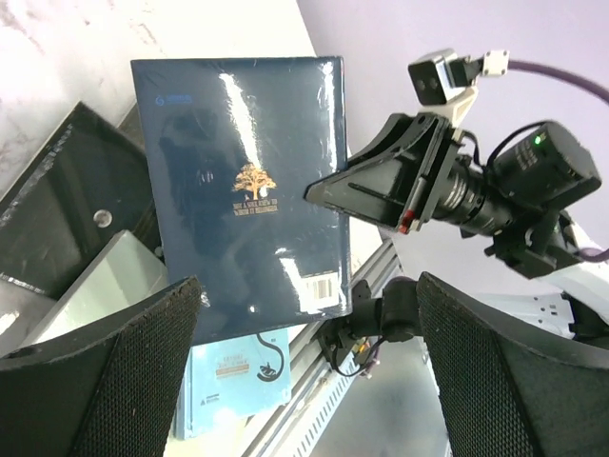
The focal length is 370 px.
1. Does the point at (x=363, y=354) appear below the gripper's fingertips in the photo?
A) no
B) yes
B) yes
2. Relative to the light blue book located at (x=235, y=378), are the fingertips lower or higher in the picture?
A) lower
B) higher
B) higher
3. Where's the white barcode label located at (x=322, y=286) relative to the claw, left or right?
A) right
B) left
A) right
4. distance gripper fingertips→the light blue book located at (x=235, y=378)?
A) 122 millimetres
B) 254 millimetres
B) 254 millimetres
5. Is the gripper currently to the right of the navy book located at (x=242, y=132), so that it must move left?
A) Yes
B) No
A) Yes
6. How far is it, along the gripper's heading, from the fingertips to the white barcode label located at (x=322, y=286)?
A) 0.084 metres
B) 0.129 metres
A) 0.084 metres
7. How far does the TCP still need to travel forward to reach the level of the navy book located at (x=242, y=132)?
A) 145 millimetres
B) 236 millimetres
A) 145 millimetres
